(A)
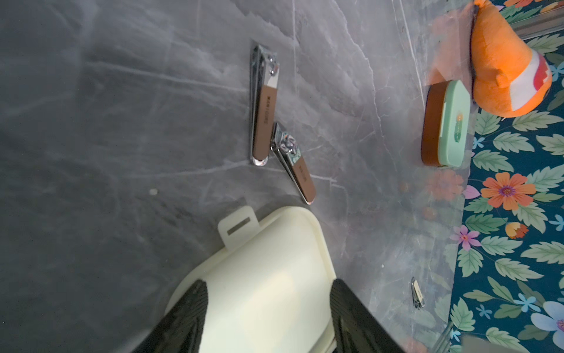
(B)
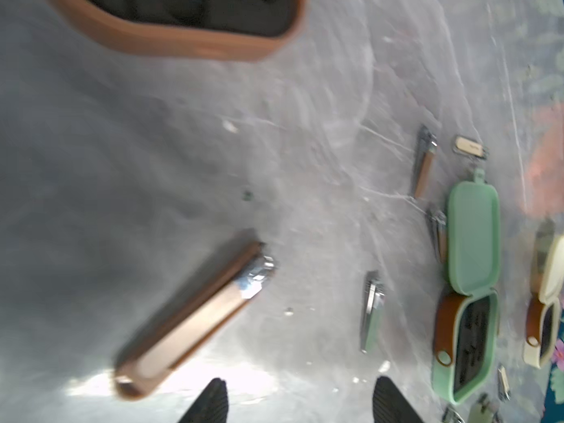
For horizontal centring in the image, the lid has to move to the left.
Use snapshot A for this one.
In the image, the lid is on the right.
